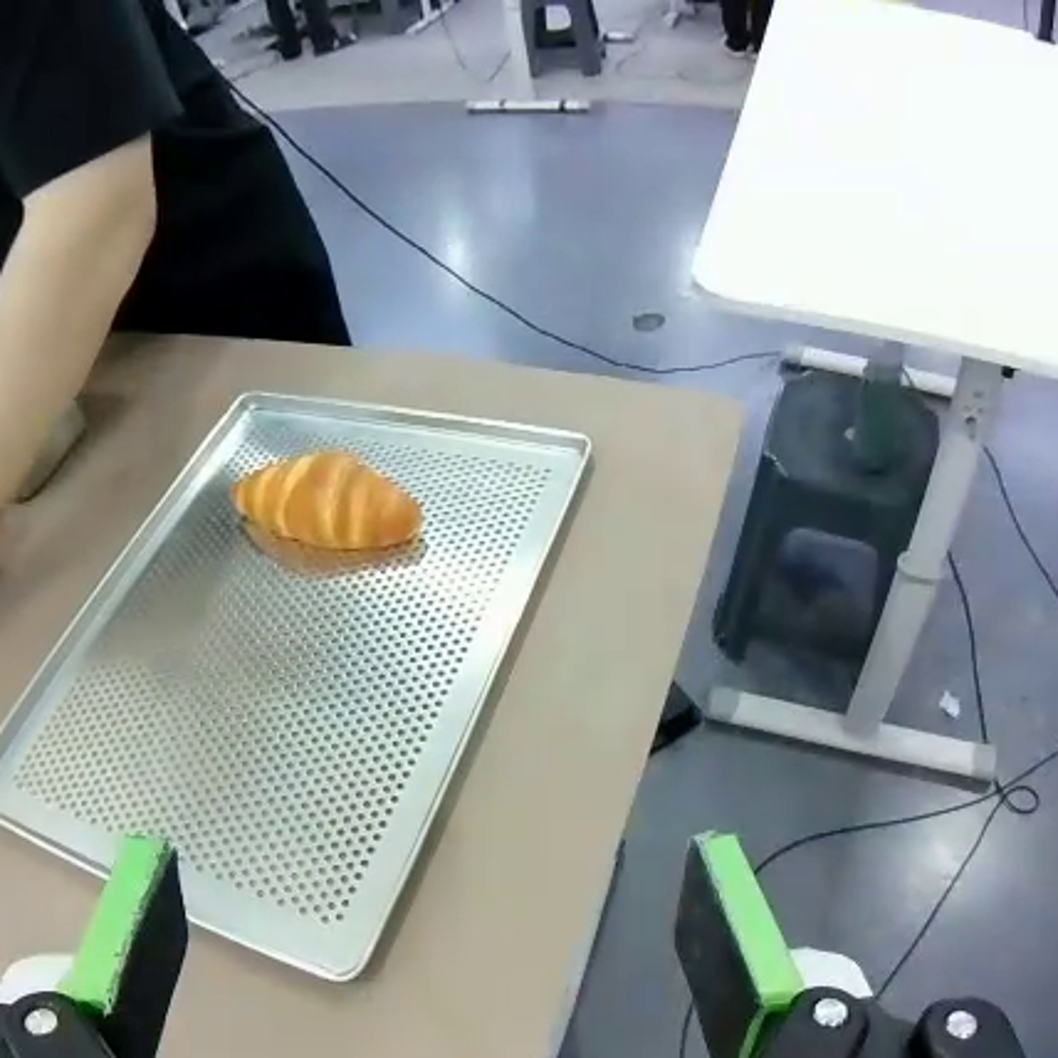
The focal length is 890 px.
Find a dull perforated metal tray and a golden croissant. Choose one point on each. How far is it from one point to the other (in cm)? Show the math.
Dull perforated metal tray: at (260, 705), depth ~ 54.8 cm
Golden croissant: at (320, 498), depth ~ 59.2 cm
Gap in the image plane ~ 13.8 cm
Depth gap = 59.2 - 54.8 = 4.4 cm
Distance = sqrt(gap in the image plane**2 + depth gap**2) = sqrt(13.8**2 + 4.4**2) = 14.5 cm
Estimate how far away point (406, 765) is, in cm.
50.5
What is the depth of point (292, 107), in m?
3.525
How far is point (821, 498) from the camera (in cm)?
118.9
